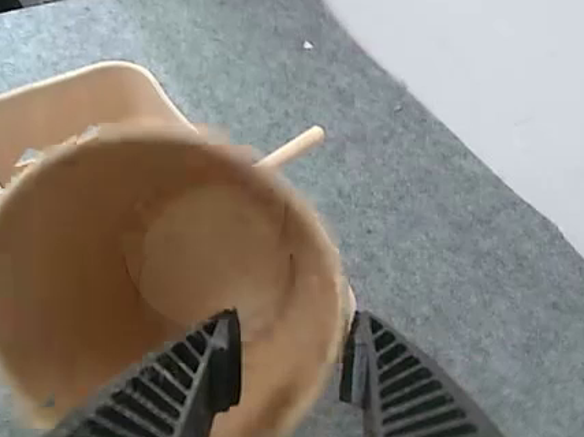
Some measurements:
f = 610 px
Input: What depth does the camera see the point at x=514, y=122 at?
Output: 44.8 cm
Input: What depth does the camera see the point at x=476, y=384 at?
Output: 36.6 cm
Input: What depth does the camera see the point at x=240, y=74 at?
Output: 50.2 cm
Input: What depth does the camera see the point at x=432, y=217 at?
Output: 44.0 cm
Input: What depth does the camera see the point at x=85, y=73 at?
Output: 23.7 cm
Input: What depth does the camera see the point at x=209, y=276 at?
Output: 19.1 cm
